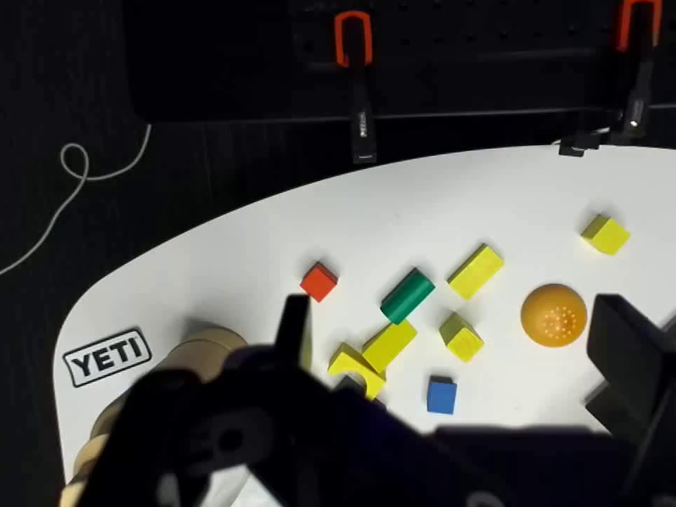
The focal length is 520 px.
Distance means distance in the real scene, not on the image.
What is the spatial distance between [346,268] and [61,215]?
1.109 meters

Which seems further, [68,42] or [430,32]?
[68,42]

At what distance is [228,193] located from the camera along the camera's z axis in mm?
1351

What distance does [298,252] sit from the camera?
1.903ft

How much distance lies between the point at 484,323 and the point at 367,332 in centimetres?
13.4

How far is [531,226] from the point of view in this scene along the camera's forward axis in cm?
55.8

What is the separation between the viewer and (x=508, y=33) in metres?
0.476

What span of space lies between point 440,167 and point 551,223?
13.5 cm

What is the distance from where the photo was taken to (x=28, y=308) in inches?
57.20

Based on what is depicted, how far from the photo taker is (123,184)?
53.84 inches

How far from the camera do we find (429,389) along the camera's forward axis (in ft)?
1.908

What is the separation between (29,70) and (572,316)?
140.1cm

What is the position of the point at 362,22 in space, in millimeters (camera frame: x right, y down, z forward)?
(23, -210, 471)

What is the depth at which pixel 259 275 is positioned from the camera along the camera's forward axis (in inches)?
23.11

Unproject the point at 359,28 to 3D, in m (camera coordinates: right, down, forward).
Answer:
(0.020, -0.207, 0.475)

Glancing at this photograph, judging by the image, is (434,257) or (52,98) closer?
(434,257)

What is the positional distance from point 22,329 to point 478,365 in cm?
136.1

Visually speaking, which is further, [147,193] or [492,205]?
[147,193]

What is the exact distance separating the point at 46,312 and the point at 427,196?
1285mm

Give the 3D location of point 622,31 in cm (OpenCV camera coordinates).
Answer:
(25.4, -19.8, 45.4)

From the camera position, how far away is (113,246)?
140.1cm
